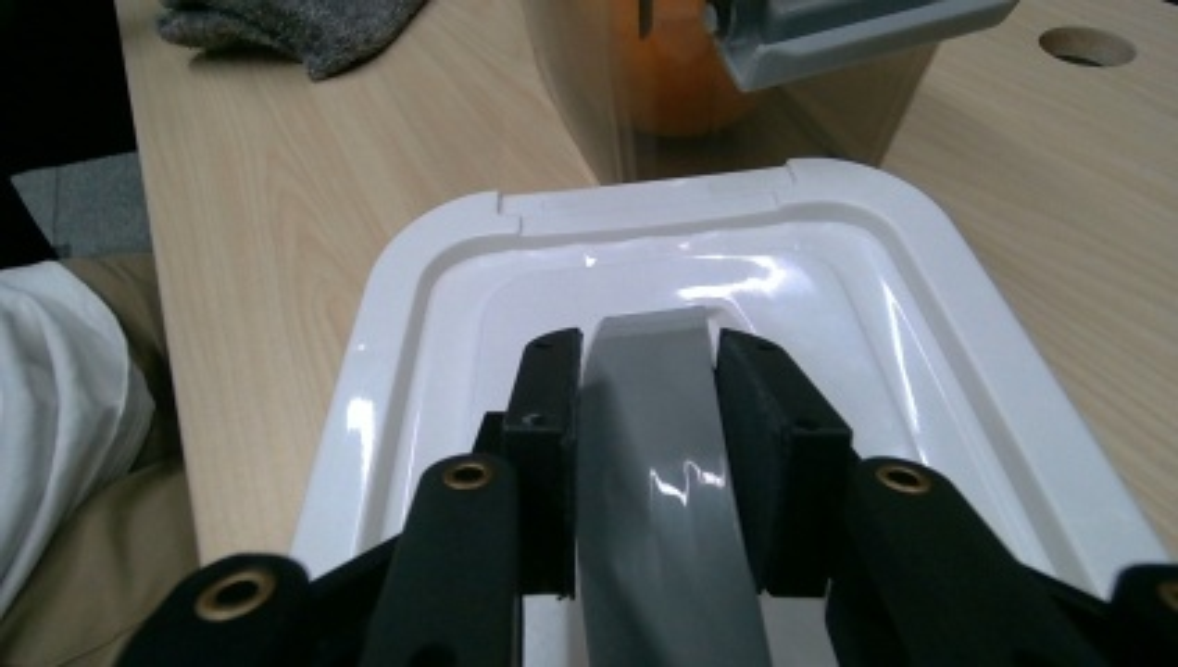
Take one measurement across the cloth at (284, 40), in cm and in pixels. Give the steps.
Real span ≈ 14.7 cm
Opposite edges: (168, 40), (393, 40)
Span in the image = 393 - 168 = 225 px
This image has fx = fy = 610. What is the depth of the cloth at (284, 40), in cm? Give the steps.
Depth = focal length * real span / span in the image = 610 * 14.7 / 225 = 39.9 cm
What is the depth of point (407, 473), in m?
0.132
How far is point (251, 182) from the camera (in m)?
0.335
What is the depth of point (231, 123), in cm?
37.5
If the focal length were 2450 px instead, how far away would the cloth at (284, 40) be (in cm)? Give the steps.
Depth = focal length * real span / span in the image = 2450 * 14.7 / 225 = 160.1 cm
